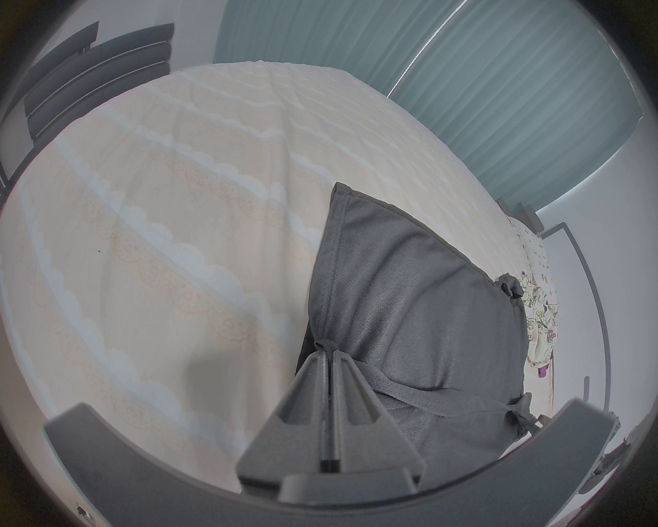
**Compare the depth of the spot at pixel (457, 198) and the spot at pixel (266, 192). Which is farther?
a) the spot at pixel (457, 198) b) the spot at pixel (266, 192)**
a) the spot at pixel (457, 198)

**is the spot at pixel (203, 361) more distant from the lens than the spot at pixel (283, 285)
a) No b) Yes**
a) No

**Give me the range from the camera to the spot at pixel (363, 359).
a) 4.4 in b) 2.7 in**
a) 4.4 in

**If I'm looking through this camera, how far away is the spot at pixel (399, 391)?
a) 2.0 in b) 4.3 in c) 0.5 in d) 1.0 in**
b) 4.3 in

